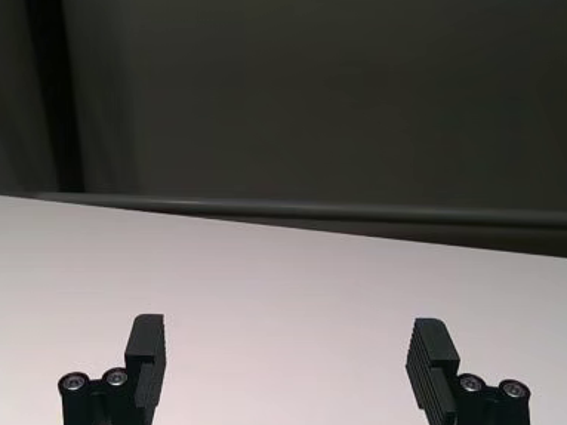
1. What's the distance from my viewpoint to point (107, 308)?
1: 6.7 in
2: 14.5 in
2
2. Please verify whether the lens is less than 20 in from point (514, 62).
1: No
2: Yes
1
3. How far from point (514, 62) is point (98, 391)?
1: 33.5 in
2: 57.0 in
1
